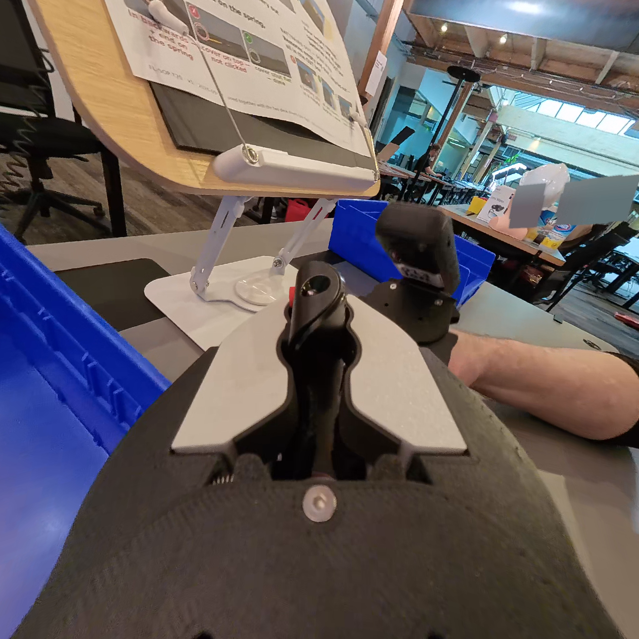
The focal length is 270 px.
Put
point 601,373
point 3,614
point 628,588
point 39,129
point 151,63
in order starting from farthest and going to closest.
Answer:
point 39,129 → point 601,373 → point 628,588 → point 151,63 → point 3,614

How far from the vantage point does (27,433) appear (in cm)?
17.2

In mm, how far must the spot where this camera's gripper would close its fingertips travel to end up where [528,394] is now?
277

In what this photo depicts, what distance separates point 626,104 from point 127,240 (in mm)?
7897

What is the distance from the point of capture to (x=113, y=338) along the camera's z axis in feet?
0.42

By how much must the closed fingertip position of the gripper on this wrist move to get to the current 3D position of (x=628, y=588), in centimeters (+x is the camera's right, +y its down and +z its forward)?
(23.8, 21.8, 6.4)

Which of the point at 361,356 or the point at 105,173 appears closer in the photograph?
the point at 361,356

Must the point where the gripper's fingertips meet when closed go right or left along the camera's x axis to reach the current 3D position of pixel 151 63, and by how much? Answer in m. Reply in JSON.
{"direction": "left", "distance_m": 0.097}

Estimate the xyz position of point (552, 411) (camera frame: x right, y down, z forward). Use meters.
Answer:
(0.253, 0.100, 0.292)

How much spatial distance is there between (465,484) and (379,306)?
0.18m

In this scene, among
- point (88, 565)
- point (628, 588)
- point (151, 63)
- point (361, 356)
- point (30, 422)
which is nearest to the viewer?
point (88, 565)

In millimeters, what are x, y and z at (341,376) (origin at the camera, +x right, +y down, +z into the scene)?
(9, 24, 111)

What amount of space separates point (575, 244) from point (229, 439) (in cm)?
242.3

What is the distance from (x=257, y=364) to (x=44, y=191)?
2.19 meters

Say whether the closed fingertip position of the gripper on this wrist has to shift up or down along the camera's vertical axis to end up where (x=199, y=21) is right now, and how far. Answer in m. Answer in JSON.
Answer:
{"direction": "up", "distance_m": 0.191}

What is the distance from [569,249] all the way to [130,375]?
2.43 metres

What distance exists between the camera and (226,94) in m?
0.19

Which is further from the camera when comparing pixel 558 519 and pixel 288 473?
pixel 288 473

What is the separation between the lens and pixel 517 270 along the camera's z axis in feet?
6.10

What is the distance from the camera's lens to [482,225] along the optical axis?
62.00 inches

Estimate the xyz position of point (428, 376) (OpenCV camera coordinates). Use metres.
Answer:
(0.033, 0.017, 0.080)

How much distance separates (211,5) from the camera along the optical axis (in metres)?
0.19

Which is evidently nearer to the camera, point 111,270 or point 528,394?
point 528,394

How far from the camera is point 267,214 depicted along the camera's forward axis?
2582mm

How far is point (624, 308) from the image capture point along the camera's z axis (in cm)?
450.8

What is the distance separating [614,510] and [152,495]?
0.41 m

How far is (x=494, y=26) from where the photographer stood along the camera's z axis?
310.7cm
